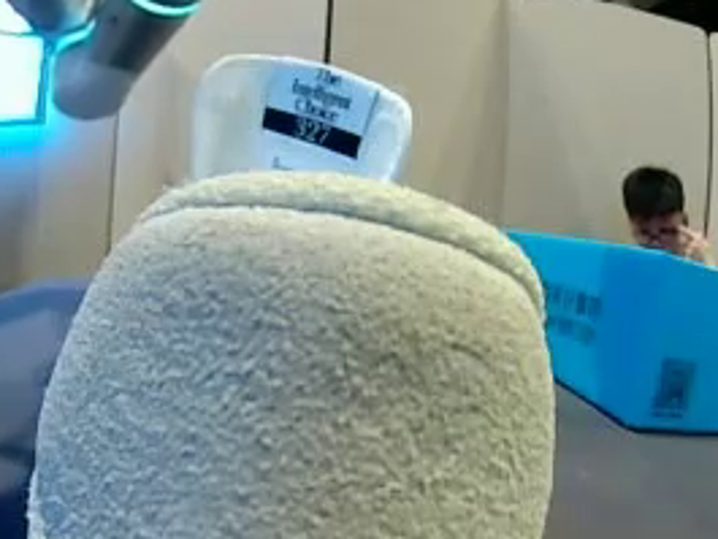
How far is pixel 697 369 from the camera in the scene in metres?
0.421

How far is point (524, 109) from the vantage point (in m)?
1.925

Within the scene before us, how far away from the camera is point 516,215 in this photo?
6.381 ft

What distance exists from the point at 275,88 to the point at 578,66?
200.6 centimetres

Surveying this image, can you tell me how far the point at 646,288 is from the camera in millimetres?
426

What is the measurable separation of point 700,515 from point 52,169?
204.2 centimetres

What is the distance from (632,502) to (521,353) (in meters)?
0.282

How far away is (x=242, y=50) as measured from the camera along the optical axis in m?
1.720

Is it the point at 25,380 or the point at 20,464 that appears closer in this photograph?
the point at 20,464

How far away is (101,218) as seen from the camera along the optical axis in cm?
188.0

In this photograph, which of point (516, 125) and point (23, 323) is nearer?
point (23, 323)

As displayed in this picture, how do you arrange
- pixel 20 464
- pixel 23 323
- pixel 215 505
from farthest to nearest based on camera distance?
pixel 23 323
pixel 20 464
pixel 215 505

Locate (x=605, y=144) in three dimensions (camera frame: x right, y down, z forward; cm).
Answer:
(88.0, -47.0, 187.0)

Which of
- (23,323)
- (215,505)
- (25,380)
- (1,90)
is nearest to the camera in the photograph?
(215,505)

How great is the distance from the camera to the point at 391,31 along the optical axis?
1715mm

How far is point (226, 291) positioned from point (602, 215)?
203.8 cm

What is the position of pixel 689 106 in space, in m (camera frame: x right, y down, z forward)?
(1.236, -0.654, 1.808)

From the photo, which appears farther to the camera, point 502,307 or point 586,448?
point 586,448

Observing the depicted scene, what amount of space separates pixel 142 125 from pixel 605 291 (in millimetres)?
1744

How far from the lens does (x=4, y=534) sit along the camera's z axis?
0.164 m

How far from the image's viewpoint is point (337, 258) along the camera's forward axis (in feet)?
0.200

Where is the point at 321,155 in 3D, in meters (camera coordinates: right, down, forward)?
(-0.011, -0.037, 0.182)

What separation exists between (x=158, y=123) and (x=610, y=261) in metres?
1.685
